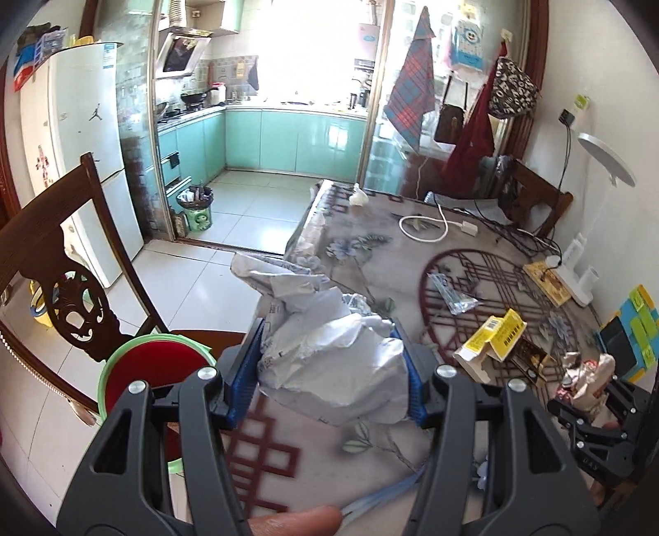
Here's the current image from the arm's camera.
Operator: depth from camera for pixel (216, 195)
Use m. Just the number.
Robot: 2.164
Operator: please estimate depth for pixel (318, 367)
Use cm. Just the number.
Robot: 8.3
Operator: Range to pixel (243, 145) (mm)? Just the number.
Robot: 2474
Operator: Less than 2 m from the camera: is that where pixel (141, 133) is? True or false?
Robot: true
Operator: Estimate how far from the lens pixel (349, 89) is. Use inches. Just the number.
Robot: 94.2
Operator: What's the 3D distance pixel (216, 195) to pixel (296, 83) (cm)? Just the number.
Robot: 158.9
